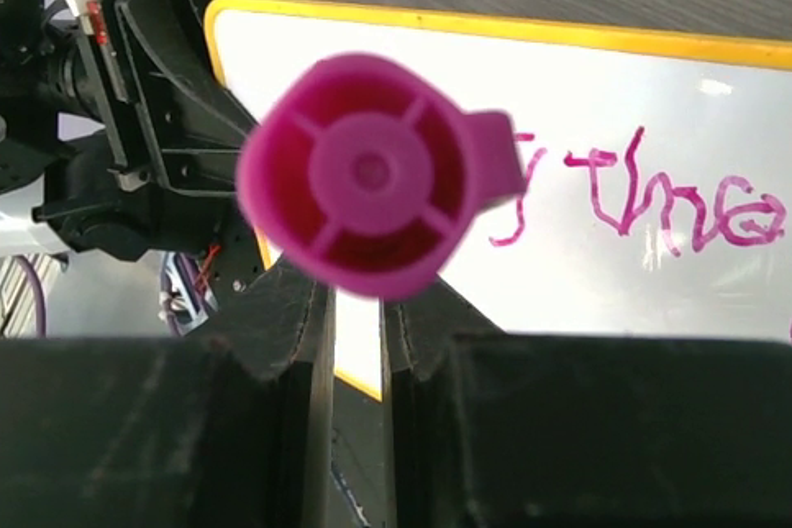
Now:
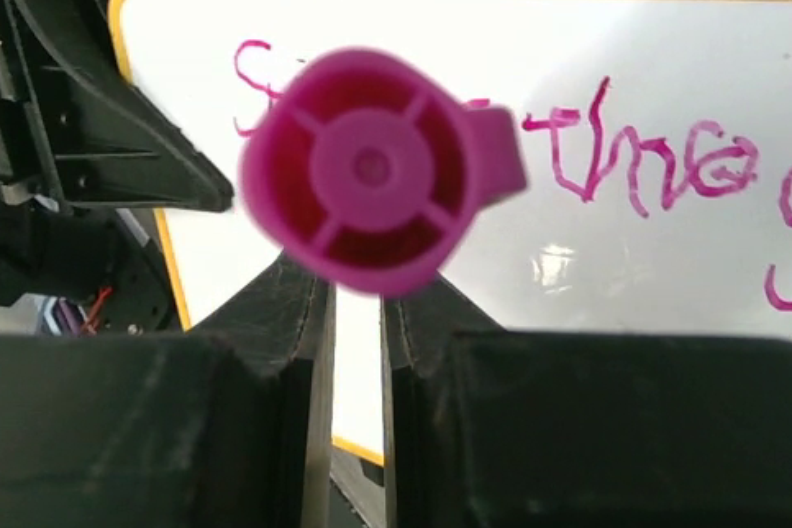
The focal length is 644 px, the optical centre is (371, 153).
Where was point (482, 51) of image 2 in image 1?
[524, 93]
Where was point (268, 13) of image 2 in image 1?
[338, 38]
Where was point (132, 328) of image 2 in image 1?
[236, 284]
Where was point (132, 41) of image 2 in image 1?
[215, 54]
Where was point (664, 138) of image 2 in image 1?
[696, 187]
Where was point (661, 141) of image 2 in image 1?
[693, 190]
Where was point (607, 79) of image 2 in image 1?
[642, 129]
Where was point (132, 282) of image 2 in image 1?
[236, 242]
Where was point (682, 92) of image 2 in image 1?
[713, 148]
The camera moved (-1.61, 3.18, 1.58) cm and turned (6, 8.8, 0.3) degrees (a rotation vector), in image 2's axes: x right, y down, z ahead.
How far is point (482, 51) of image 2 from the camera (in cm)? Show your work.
In image 1: (524, 93)
Lens distortion: small
With the camera's turn undone = (524, 93) rotated by (-6, -8.8, -0.3) degrees = (422, 161)
Parallax in y = 161 - 51 = 110 px
Pixels from centre = 161 - 153 = 8 px
Depth = (focal length * move down - pixels from centre * move ahead) / parallax = (644 * 3.18 - 8 * 1.58) / 110 = (2047.92 - 12.64) / 110 = 2035.28 / 110 = 18.5 cm
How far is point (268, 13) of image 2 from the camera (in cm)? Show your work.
In image 1: (338, 38)
Lens distortion: small
With the camera's turn undone = (338, 38) rotated by (-6, -8.8, -0.3) degrees = (238, 106)
Parallax in y = 106 - 13 = 93 px
Pixels from centre = 106 - 153 = -47 px
Depth = (focal length * move down - pixels from centre * move ahead) / parallax = (644 * 3.18 - (-47) * 1.58) / 93 = (2047.92 - (-74.26)) / 93 = 2122.18 / 93 = 22.8 cm
